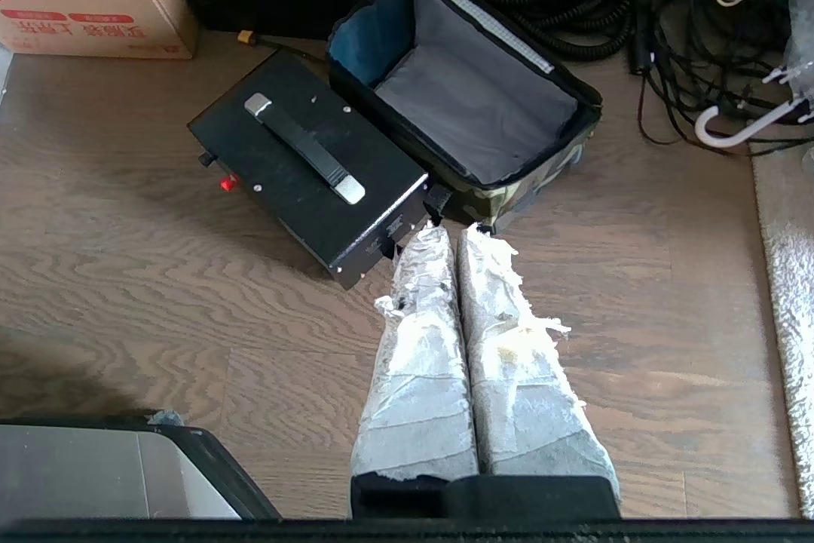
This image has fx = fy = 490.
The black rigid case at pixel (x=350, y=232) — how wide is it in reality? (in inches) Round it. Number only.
6
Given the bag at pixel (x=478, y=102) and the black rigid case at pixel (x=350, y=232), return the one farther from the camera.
bag
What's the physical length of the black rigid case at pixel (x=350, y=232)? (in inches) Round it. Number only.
11
